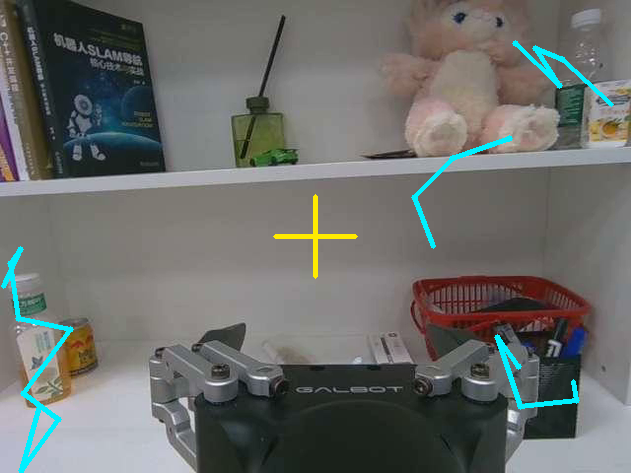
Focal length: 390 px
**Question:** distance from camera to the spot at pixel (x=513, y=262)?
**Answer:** Approximately 698 mm

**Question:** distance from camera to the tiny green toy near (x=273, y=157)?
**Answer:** Approximately 492 mm

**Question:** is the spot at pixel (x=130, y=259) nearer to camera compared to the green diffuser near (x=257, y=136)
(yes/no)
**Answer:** No

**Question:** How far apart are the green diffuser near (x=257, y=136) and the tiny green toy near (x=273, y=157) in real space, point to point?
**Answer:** Approximately 169 mm

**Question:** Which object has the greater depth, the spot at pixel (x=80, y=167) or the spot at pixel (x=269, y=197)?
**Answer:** The spot at pixel (x=269, y=197)

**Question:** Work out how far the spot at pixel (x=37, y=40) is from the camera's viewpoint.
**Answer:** Approximately 496 mm

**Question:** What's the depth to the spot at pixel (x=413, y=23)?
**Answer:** Approximately 589 mm

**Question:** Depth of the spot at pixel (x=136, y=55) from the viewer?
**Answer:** Approximately 627 mm

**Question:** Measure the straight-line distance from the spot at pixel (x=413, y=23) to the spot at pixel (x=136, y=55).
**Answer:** Approximately 443 mm

